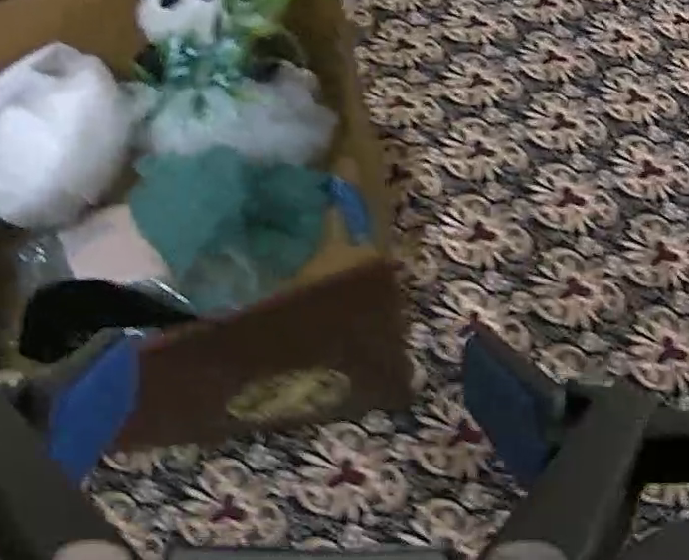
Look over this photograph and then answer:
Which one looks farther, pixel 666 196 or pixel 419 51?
pixel 419 51

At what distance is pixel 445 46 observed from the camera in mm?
420

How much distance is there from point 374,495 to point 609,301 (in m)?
0.136

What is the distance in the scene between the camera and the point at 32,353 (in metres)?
0.313

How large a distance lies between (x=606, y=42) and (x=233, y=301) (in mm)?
266

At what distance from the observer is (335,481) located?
296mm

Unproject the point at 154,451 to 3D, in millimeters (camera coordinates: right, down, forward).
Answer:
(-81, 76, 311)

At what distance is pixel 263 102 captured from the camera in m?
0.321

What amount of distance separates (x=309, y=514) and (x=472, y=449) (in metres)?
0.071

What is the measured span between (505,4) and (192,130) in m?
0.230

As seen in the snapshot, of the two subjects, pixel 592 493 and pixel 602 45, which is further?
pixel 602 45

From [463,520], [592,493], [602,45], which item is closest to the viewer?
[592,493]

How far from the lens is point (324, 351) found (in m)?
0.244

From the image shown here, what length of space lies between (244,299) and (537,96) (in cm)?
19.6

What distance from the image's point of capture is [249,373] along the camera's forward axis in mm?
243

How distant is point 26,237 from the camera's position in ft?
1.122

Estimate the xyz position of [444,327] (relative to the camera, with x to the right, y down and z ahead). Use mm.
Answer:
(44, 22, 326)

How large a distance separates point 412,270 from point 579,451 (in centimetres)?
25.7

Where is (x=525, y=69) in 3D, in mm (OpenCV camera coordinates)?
(104, -118, 402)

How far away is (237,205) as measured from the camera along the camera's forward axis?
0.299 m

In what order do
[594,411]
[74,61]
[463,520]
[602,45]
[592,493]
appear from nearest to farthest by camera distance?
1. [592,493]
2. [594,411]
3. [463,520]
4. [74,61]
5. [602,45]

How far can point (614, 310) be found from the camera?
32.1cm

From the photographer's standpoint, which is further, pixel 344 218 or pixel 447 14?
pixel 447 14
